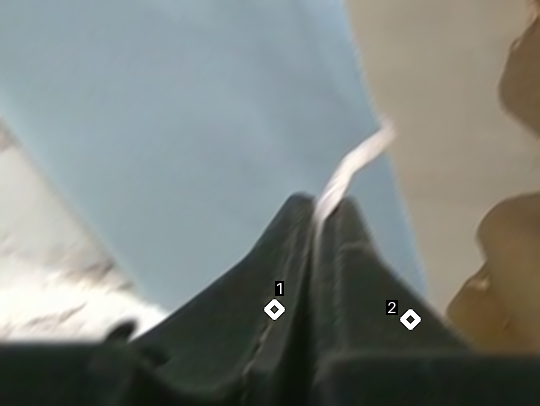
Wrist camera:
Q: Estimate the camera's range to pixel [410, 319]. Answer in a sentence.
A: I'd estimate 87 millimetres.
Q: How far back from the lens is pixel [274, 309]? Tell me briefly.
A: 93 millimetres.
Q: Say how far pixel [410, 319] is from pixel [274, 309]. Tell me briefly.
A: Looks like 16 millimetres.
